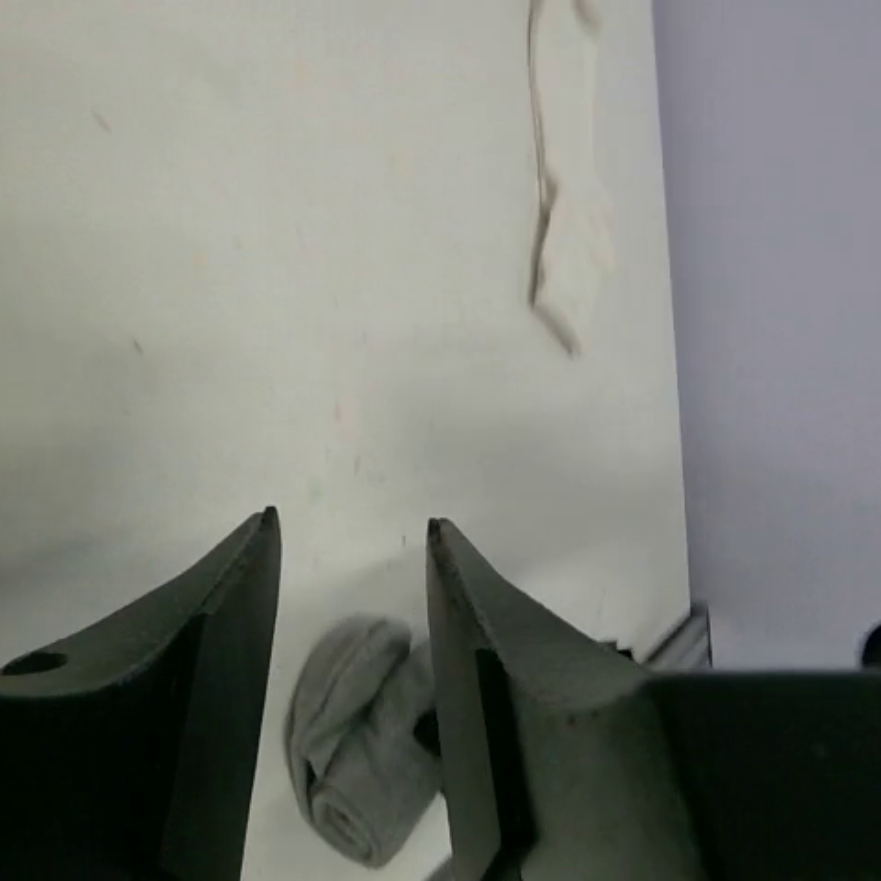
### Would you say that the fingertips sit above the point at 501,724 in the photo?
Yes.

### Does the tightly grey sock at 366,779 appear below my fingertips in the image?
Yes.

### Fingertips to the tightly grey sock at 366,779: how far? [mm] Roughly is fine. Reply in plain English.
The gap is 187 mm.

